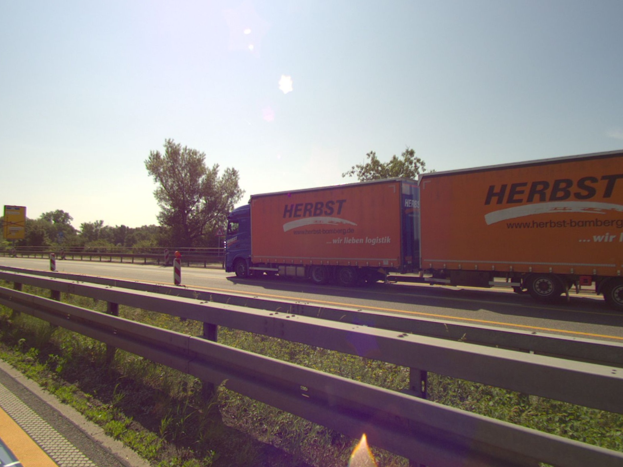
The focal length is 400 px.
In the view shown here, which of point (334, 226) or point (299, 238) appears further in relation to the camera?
point (299, 238)

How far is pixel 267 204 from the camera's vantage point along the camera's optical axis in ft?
61.2

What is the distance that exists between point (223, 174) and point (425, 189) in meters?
32.1

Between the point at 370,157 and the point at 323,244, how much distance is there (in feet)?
39.7

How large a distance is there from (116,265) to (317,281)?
25.8 m

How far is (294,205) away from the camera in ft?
57.1

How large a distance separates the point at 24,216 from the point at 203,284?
6052 cm

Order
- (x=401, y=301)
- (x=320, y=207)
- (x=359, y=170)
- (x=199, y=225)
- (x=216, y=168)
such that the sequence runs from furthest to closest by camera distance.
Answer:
(x=216, y=168)
(x=199, y=225)
(x=359, y=170)
(x=320, y=207)
(x=401, y=301)

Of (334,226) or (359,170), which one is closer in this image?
(334,226)

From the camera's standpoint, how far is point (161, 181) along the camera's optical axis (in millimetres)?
39691

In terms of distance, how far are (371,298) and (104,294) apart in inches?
331

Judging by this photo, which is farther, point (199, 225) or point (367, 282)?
point (199, 225)

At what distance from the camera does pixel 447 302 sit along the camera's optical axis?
40.9 feet

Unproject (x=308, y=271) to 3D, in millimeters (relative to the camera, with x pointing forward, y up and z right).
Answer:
(17113, -1599, -139)

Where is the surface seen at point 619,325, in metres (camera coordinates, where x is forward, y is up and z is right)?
(9.07, -1.97, 6.76)

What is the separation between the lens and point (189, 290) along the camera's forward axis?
16.5 meters

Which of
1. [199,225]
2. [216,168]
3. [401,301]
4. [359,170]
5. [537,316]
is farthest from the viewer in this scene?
[216,168]

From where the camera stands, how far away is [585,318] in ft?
33.2

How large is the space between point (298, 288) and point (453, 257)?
6.17 meters

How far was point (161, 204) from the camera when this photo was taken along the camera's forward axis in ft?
142

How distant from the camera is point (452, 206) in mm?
14911

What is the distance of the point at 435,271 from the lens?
1359 centimetres

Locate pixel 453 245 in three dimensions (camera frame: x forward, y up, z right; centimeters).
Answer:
(1494, -43, 522)
